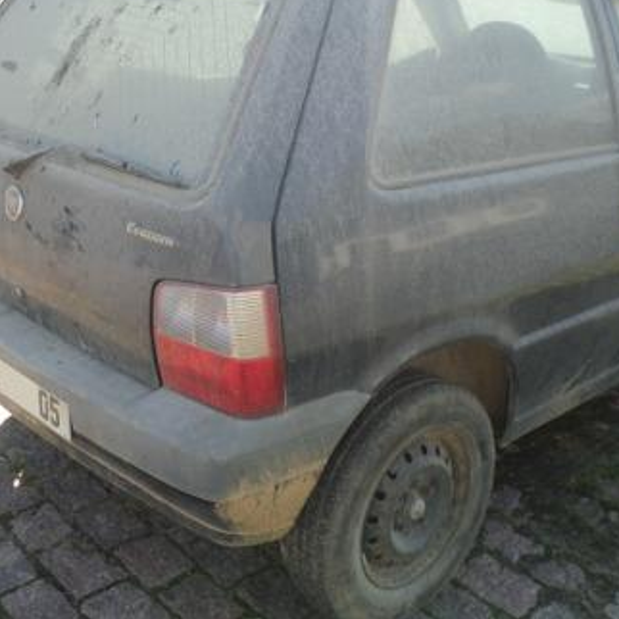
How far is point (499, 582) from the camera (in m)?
2.732
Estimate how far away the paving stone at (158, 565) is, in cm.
278.3
